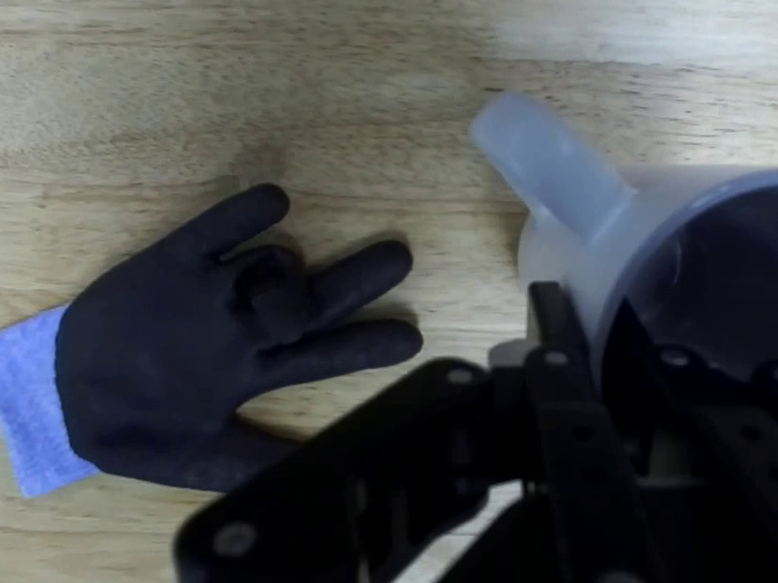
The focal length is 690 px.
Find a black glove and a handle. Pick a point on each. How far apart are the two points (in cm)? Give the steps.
Black glove: pixel (196, 328), depth: about 27.3 cm
Handle: pixel (562, 179), depth: about 17.9 cm
Gap across the image: about 14.0 cm
Depth gap = 27.3 - 17.9 = 9.4 cm
Total distance = sqrt(gap across the image^2 + depth gap^2) = sqrt(14.0^2 + 9.4^2) = 16.9 cm
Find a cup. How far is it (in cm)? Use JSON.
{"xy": [774, 263], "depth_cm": 20.0}
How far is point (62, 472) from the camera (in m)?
0.297
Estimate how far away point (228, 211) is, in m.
0.261
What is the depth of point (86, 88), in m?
0.281
